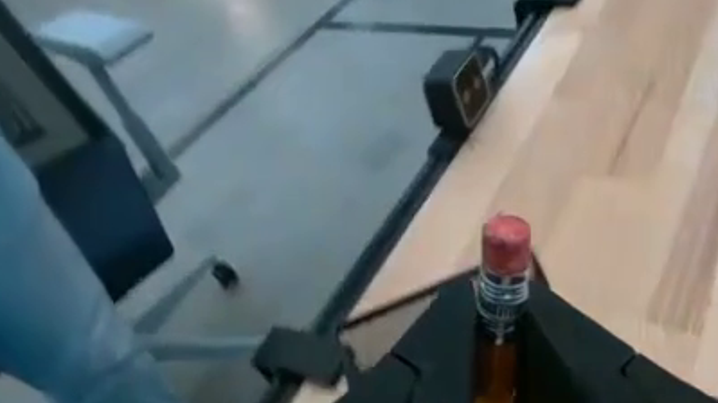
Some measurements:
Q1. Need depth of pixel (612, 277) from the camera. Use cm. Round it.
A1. 31 cm, roughly.

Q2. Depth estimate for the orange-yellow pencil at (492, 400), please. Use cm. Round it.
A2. Roughly 10 cm.

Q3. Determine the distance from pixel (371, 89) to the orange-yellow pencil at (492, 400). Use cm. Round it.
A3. 207 cm or so.

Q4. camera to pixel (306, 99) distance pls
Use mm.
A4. About 2203 mm.

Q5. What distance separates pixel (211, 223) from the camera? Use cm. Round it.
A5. Its depth is about 184 cm.

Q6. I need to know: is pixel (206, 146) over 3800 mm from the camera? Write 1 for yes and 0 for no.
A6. 0

